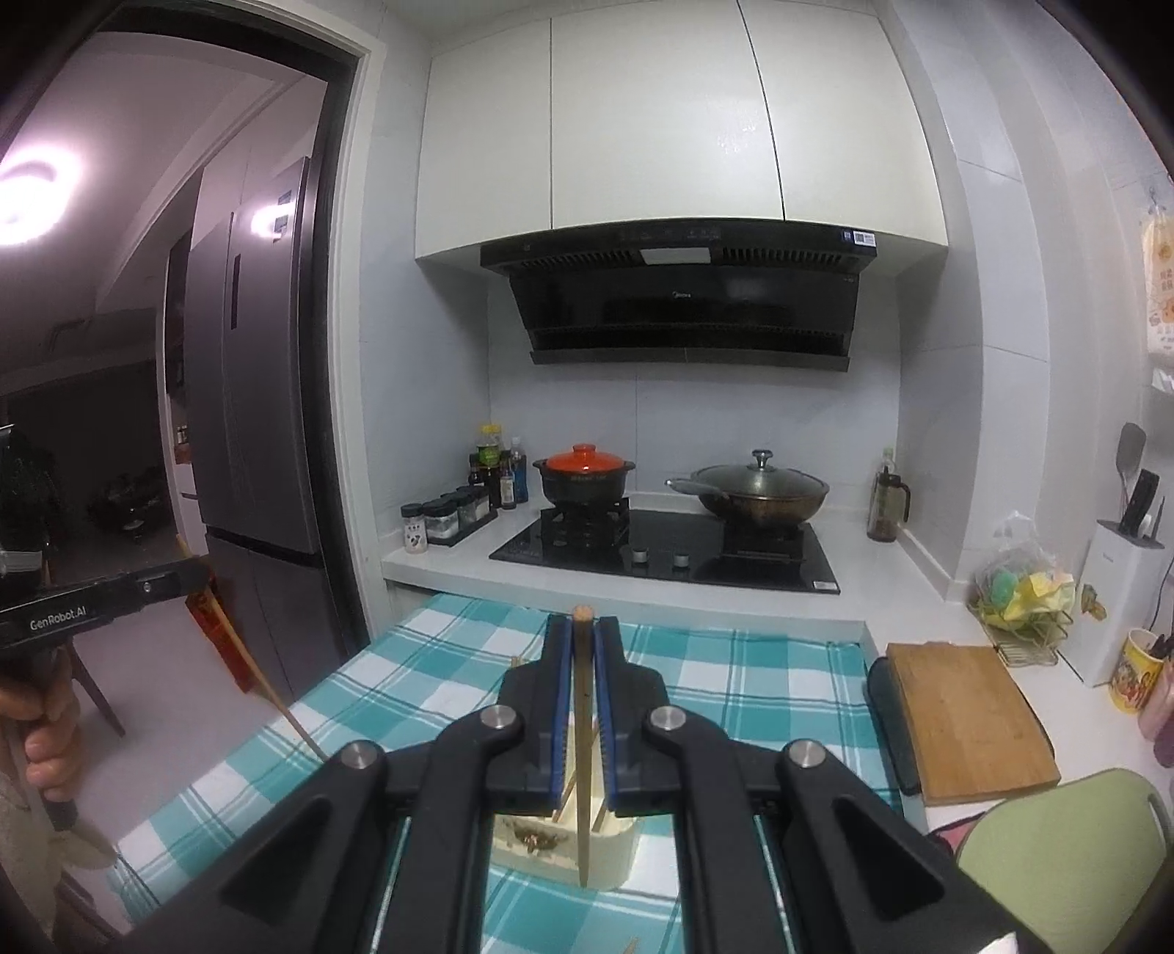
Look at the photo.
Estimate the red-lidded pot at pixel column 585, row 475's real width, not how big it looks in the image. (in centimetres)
In reality, the red-lidded pot at pixel column 585, row 475 is 20.4 centimetres wide.
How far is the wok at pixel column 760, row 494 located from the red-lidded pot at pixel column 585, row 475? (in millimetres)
In the real scene, the wok at pixel column 760, row 494 and the red-lidded pot at pixel column 585, row 475 are separated by 392 millimetres, point to point.
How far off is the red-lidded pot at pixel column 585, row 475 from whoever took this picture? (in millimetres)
In this image, the depth of the red-lidded pot at pixel column 585, row 475 is roughly 1026 millimetres.
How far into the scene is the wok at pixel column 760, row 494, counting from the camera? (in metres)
From the viewpoint of this photo, the wok at pixel column 760, row 494 is 0.860 metres away.
